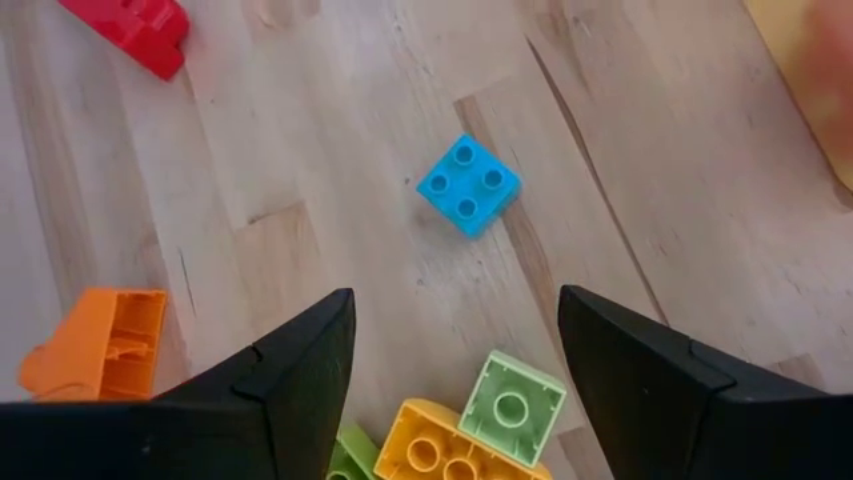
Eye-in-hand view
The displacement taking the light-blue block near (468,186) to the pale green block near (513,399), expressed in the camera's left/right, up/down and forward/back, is 0.02 meters to the right, 0.08 meters down and 0.01 meters back.
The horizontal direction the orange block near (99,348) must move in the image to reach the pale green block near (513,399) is right.
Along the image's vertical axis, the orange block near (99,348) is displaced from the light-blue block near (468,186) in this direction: down.
